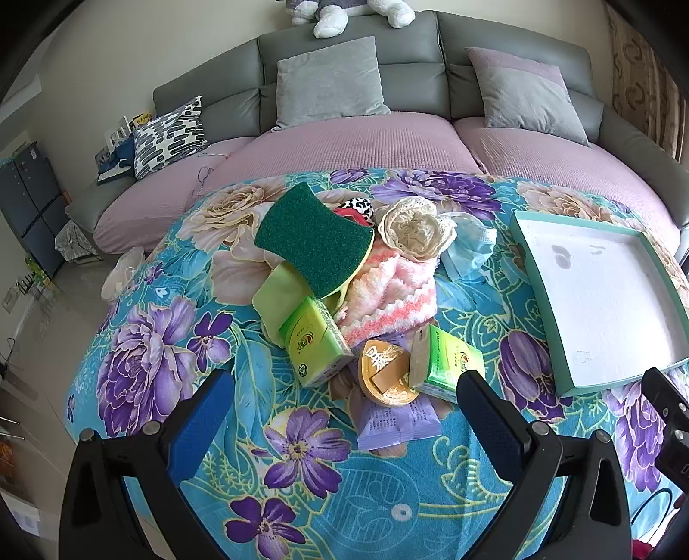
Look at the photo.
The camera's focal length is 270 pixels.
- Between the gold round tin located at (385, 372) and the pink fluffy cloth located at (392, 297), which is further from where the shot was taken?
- the pink fluffy cloth
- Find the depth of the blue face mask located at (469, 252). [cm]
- 24.4cm
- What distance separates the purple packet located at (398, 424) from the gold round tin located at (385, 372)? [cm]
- 4.1cm
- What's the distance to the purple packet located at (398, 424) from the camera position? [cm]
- 16.8cm
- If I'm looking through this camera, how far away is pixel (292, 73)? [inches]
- 27.1in
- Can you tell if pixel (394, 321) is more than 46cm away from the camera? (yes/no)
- no
